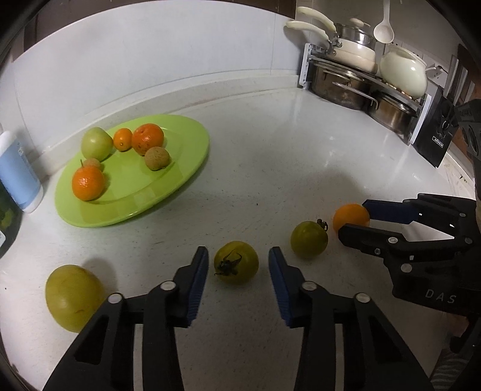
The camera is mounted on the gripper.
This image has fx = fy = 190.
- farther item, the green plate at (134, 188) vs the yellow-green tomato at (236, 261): green plate
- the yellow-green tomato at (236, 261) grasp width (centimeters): 2.8
